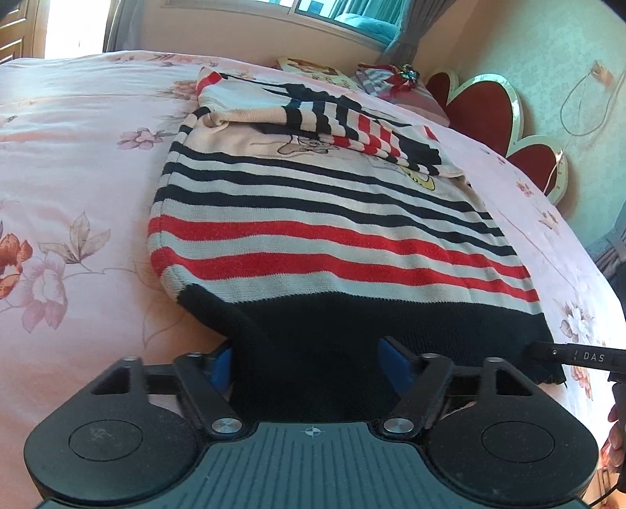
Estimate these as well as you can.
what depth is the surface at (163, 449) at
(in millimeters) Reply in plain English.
The surface at (163, 449) sits 48 mm from the camera.
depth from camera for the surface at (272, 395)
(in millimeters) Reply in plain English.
In this image, the depth of the surface at (272, 395) is roughly 132 mm.
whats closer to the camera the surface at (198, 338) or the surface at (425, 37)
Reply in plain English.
When the surface at (198, 338) and the surface at (425, 37) are compared by distance to the camera, the closer is the surface at (198, 338).
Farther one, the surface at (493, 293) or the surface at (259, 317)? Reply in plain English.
Ranking the surface at (493, 293) and the surface at (259, 317) by depth, the farther comes out as the surface at (493, 293).
